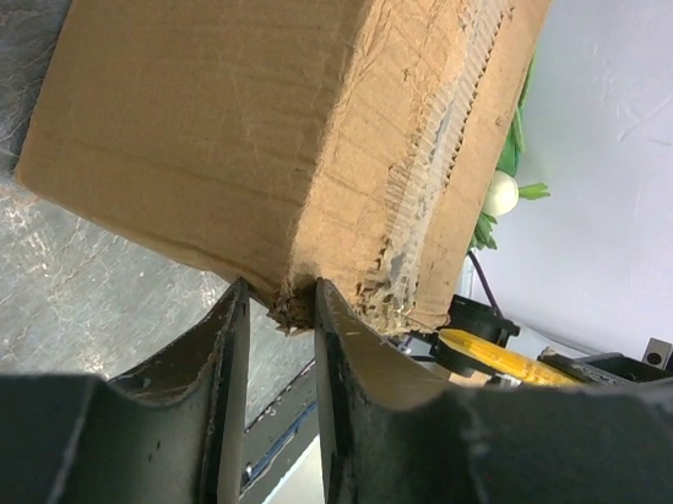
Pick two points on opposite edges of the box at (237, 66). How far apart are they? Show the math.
True size ~ 22.4 cm
Endpoints: (69, 11), (499, 153)
Apparent size = sqrt((499 - 69)**2 + (153 - 11)**2) = 453 px
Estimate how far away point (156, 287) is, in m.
0.325
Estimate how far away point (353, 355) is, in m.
0.086
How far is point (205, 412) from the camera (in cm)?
6.1
